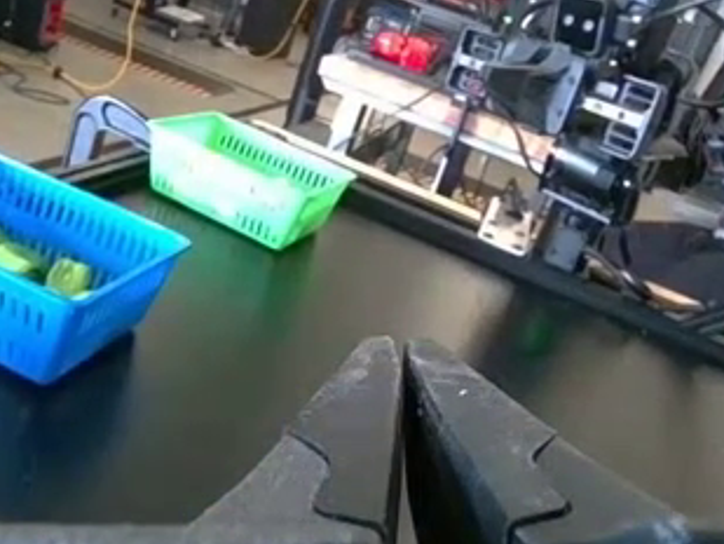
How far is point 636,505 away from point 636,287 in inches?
29.20

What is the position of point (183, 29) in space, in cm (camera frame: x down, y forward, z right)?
(-160.5, 492.6, -118.1)

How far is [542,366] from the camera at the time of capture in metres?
0.58

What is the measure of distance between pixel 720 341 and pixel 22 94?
11.724 feet

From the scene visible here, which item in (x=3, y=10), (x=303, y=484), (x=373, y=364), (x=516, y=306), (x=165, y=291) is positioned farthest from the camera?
(x=3, y=10)

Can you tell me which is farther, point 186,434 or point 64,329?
point 186,434

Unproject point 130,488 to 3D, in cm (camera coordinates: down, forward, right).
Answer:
(9.1, 32.0, -9.8)

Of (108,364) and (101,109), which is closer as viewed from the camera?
(108,364)

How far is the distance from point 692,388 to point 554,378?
153mm

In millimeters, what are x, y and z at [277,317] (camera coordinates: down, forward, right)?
(30, 505, -56)

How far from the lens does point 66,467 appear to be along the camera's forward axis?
31.8cm

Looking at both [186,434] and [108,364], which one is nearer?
[186,434]

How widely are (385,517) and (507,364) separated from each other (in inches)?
20.24

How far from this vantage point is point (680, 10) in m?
0.61

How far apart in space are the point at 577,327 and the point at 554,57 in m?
0.24

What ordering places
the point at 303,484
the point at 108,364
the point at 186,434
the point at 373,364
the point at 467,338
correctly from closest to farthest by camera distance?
1. the point at 303,484
2. the point at 373,364
3. the point at 186,434
4. the point at 108,364
5. the point at 467,338

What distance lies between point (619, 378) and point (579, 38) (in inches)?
10.57

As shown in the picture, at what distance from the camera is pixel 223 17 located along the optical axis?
4808 mm

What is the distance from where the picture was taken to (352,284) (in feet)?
1.95

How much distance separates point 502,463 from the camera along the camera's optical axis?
0.07 metres

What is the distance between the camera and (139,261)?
430 millimetres

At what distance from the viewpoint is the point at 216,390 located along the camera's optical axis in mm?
405

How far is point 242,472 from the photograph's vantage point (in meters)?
0.35
